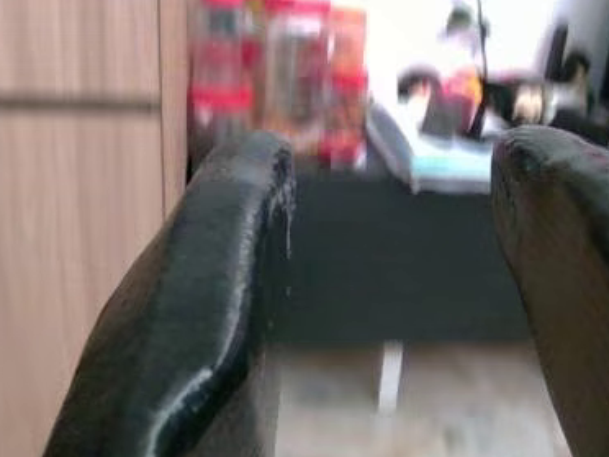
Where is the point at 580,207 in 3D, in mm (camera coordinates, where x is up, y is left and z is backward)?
(2, -30, -71)

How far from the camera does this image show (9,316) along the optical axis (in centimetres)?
96.2

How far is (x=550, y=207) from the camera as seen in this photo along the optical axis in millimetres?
78

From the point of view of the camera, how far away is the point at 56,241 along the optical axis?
91.7 cm

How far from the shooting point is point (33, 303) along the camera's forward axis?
956 mm

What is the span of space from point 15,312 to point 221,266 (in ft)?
3.241

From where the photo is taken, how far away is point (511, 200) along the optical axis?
9.1 centimetres

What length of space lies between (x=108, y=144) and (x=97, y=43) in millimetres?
132

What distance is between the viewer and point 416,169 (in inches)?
40.70

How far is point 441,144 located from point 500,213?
100.0 centimetres

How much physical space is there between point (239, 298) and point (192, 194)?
1.8cm

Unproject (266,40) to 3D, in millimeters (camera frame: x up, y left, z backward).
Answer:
(311, 64, -1079)

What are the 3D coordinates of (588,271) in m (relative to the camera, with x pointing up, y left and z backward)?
(-0.004, -0.029, -0.069)

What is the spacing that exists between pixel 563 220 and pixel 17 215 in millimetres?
918

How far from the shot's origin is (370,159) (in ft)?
3.791

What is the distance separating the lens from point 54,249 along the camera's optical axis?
3.024 ft

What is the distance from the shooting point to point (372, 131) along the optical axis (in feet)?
4.119
